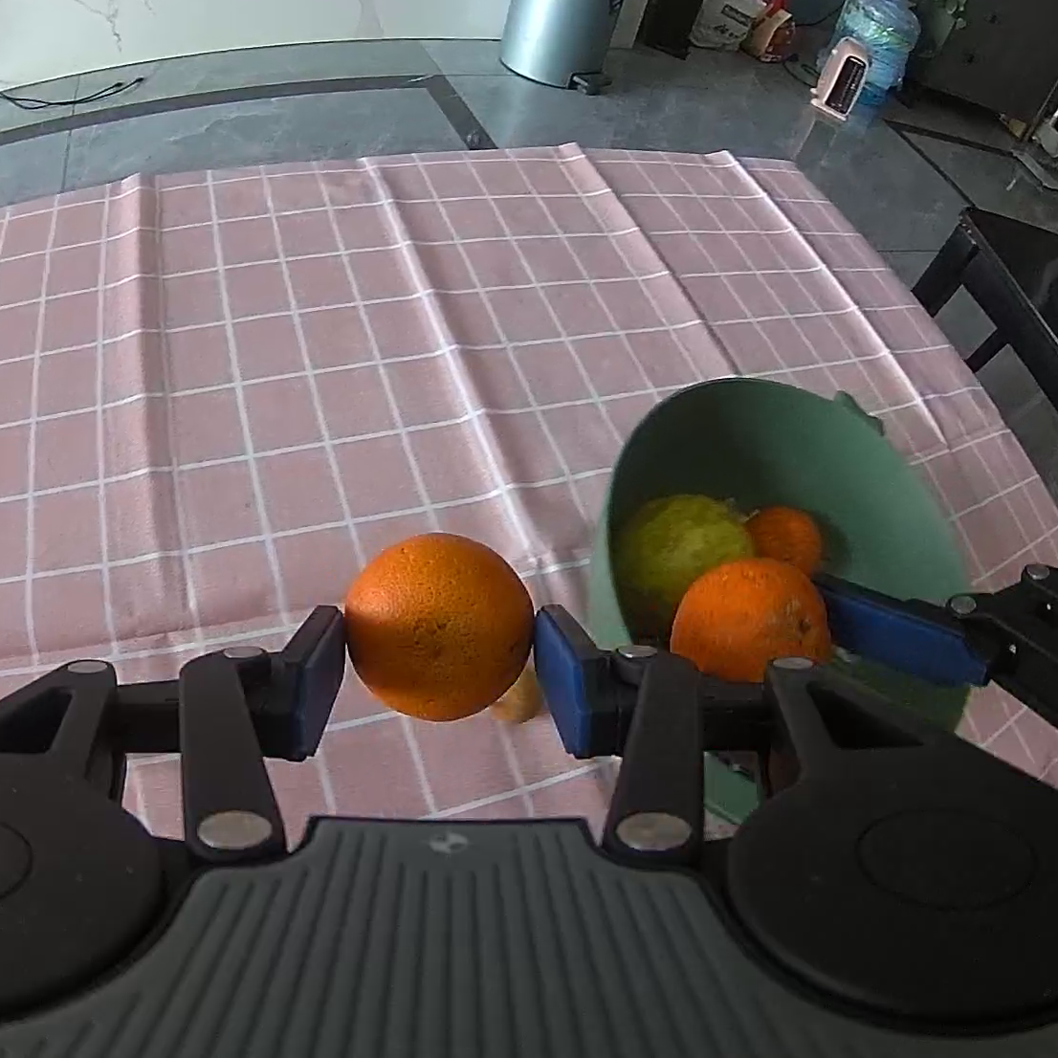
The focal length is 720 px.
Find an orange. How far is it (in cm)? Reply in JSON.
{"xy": [440, 615], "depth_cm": 13.8}
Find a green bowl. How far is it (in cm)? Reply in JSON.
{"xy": [748, 442], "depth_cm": 33.6}
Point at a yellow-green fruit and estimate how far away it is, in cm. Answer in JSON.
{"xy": [673, 541], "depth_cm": 28.8}
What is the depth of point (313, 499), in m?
0.337
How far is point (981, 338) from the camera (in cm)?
128.1
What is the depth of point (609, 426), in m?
0.392
